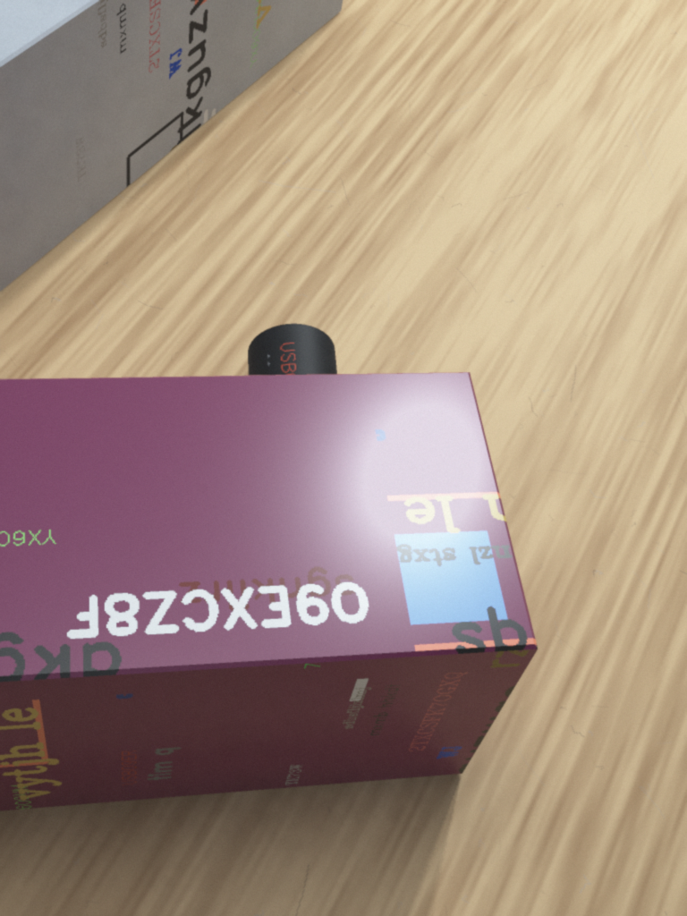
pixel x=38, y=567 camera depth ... 23.9 centimetres
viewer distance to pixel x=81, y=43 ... 34.0 centimetres
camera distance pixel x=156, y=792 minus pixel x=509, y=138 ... -16.6 centimetres
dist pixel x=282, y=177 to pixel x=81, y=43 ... 9.8 centimetres
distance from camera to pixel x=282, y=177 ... 42.0 centimetres
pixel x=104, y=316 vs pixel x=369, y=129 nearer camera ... Pixel x=104, y=316
